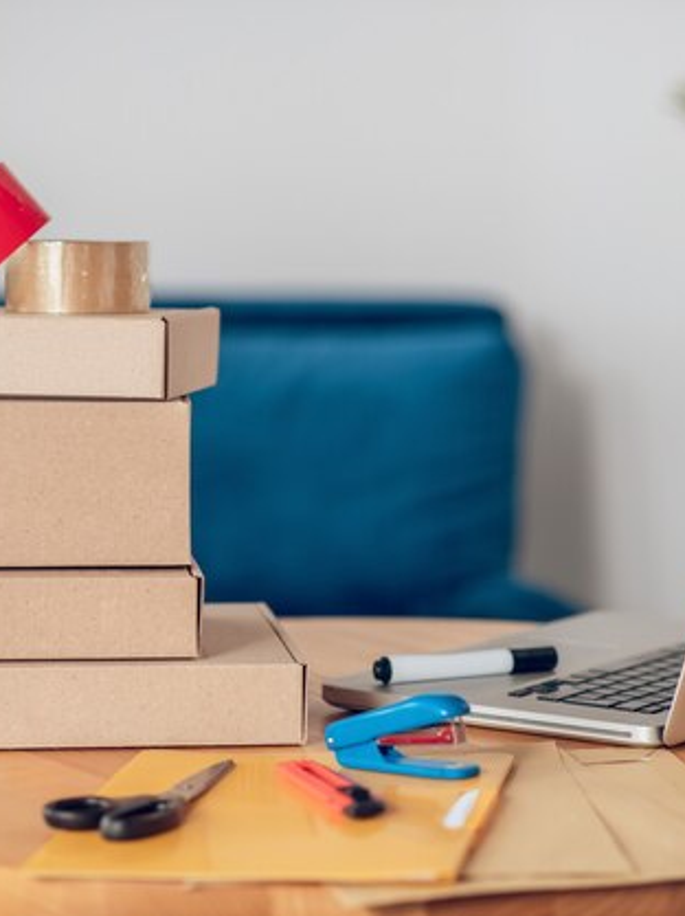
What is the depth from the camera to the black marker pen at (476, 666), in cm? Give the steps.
Opposite edges: (370, 671), (559, 657)
Real size across the view ~ 13.3 cm
Apparent size = sqrt((559 - 370)**2 + (671 - 657)**2) = 190 px
Focal length ~ 1780 px
Distance = focal length * real size / apparent size = 1780 * 13.3 / 190 = 124.6 cm
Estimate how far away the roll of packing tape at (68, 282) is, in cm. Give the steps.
Opposite edges: (4, 277), (150, 277)
Real size across the view ~ 9.2 cm
Apparent size = 150 - 4 = 146 px
Distance = focal length * real size / apparent size = 1780 * 9.2 / 146 = 112.2 cm
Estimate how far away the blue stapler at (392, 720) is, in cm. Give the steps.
Opposite edges: (339, 765), (477, 765)
Real size across the view ~ 8.1 cm
Apparent size = 477 - 339 = 138 px
Distance = focal length * real size / apparent size = 1780 * 8.1 / 138 = 104.5 cm
